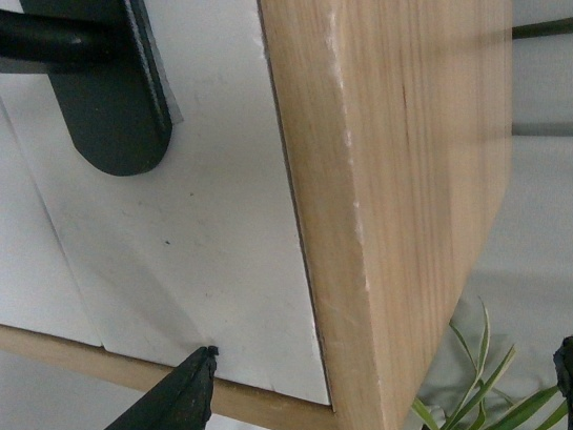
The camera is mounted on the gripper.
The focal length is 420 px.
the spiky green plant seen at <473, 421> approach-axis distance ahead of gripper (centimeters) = 22.7
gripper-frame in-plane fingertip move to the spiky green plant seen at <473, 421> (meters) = right: 0.140; down: 0.311
